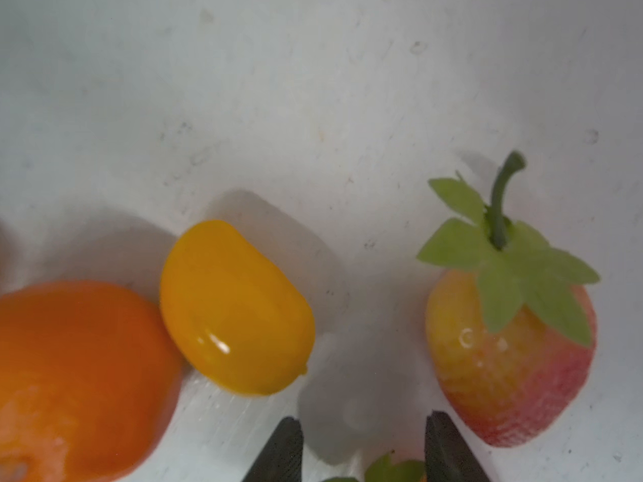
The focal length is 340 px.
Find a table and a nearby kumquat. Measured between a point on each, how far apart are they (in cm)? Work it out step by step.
Table: at (304, 87), depth ≈ 8.7 cm
Nearby kumquat: at (232, 306), depth ≈ 7.5 cm
Gap across the image ≈ 5.2 cm
Depth gap = 8.7 − 7.5 = 1.2 cm
Distance = √(gap across the image² + depth gap²) = √(5.2² + 1.2²) = 5.3 cm
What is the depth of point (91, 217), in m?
0.082
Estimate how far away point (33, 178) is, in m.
0.078
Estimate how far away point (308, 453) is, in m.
0.101
